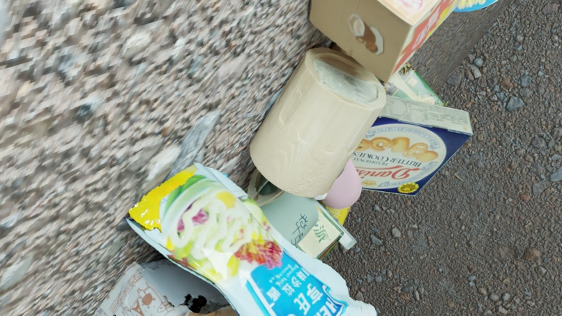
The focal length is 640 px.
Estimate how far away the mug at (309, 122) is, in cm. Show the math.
Edges: (357, 62), (275, 186)
Physical span ~ 13.3 cm
Span in pixels = sqrt((357 - 275)**2 + (186 - 62)**2) = 149 px
Depth = focal length * physical span / span in pixels = 640 * 13.3 / 149 = 57.1 cm
